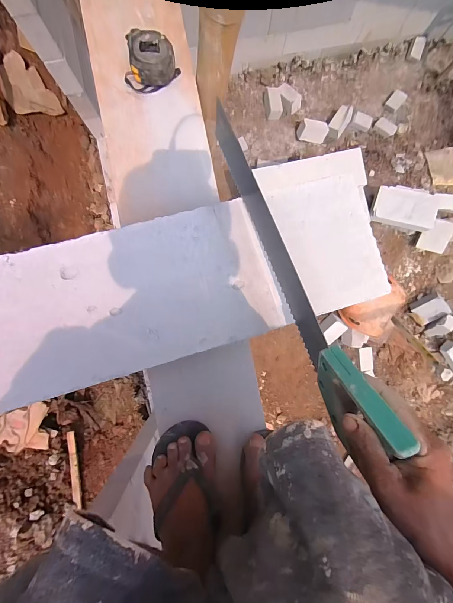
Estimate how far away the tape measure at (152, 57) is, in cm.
51.1
